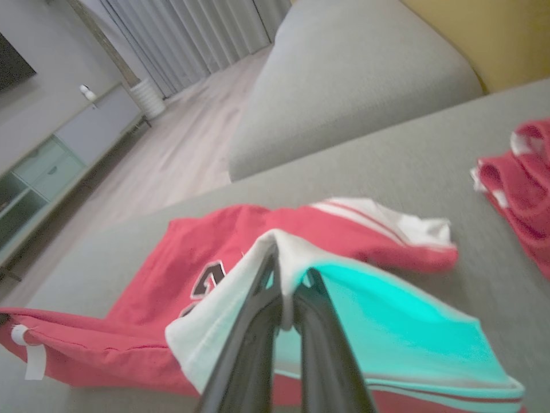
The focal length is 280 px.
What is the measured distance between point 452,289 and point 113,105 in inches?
126.94

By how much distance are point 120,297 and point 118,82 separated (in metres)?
3.169

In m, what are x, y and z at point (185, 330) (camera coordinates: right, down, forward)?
(-0.039, 0.054, 0.120)

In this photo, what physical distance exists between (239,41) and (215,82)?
0.683 meters

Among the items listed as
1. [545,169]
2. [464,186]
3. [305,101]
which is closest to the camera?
[545,169]

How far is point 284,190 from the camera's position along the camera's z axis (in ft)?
1.296

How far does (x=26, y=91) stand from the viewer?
2.408 meters

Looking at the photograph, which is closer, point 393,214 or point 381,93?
point 393,214

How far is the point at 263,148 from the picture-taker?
25.75 inches

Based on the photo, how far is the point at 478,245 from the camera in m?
0.212

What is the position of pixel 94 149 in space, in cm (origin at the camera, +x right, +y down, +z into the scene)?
(-153.0, -48.0, 246.4)

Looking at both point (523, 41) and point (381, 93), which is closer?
point (523, 41)

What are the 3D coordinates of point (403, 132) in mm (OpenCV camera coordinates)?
(172, -98, 380)

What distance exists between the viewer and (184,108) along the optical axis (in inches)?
119.68

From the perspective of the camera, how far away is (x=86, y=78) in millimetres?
2993

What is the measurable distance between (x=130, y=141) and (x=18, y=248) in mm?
1646

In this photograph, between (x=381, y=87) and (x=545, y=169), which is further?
(x=381, y=87)

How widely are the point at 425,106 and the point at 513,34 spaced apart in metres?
0.157

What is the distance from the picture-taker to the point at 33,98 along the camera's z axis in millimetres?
2449

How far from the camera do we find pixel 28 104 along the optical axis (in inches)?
94.46

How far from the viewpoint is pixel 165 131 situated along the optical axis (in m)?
2.709

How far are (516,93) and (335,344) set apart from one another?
0.451 meters

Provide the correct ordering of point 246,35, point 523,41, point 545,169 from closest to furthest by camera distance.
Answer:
point 545,169 → point 523,41 → point 246,35
